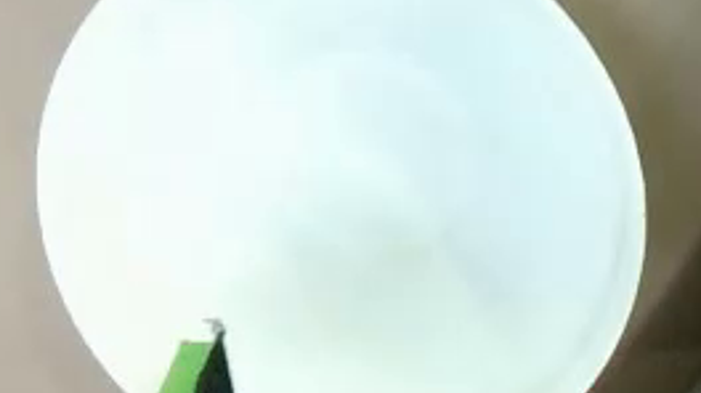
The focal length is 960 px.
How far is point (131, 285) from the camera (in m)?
0.17
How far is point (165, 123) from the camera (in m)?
0.17
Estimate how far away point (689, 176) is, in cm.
20.9
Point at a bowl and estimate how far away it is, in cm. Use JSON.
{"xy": [343, 195], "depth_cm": 17.4}
